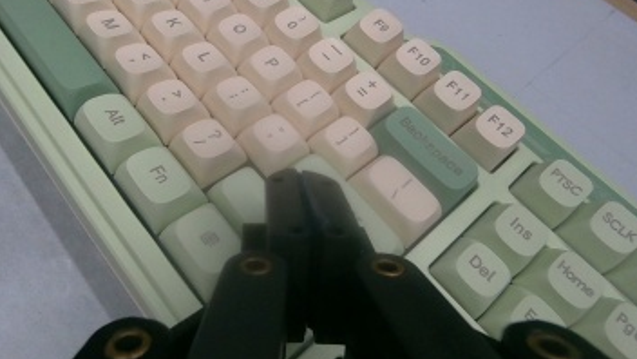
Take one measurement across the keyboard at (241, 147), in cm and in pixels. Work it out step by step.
Actual size: about 20.8 cm
Endpoints: (16, 118), (629, 199)
Size in pixels = sqrt((629 - 16)^2 + (199 - 118)^2) = 618 px
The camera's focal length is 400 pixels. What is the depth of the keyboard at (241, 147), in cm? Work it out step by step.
Distance = focal length * actual size / size in pixels = 400 * 20.8 / 618 = 13.5 cm
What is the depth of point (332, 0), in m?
0.155
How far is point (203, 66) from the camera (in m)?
0.131
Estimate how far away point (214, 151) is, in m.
0.115
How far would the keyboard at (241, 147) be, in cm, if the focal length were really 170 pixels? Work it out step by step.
Distance = focal length * actual size / size in pixels = 170 * 20.8 / 618 = 5.7 cm
